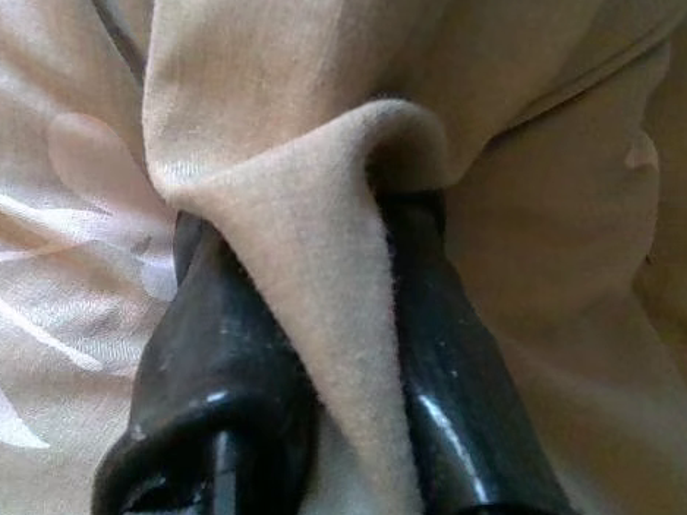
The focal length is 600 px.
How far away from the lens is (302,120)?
0.062m

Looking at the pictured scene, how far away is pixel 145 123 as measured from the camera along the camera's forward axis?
0.068 metres

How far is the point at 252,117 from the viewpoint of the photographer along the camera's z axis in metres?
0.064

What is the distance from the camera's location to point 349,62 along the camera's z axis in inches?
2.38

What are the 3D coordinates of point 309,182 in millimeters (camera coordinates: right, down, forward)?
(-3, -7, 56)

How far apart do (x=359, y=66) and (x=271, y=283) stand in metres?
0.024

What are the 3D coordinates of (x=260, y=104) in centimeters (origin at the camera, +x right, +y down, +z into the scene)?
(-0.9, -1.7, 6.3)

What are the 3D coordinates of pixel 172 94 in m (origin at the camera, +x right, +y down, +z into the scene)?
(-0.020, -0.019, 0.066)

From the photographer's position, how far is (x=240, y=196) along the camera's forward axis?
57mm

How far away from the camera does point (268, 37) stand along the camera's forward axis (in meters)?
0.062

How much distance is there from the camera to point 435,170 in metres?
0.065

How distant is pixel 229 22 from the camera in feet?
0.206

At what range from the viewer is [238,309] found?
5.6 centimetres
